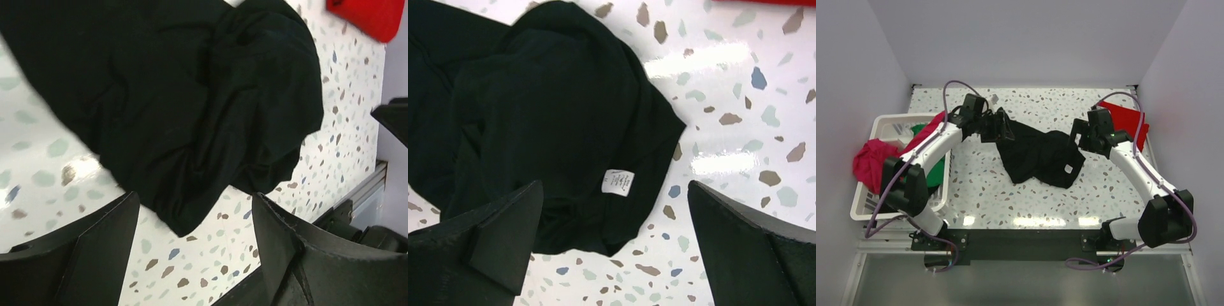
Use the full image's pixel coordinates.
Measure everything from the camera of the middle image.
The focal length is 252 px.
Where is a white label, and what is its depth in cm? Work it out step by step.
Position in the image: (618, 182)
Edge pixels: (615, 194), (619, 169)
Span in the image = sqrt((619 - 615)**2 + (194 - 169)**2) = 25 px
True span ~ 3.0 cm
Distance = focal length * true span / span in the image = 252 * 3.0 / 25 = 30.2 cm
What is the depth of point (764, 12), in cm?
22.2
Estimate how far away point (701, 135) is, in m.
0.258
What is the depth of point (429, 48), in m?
0.289
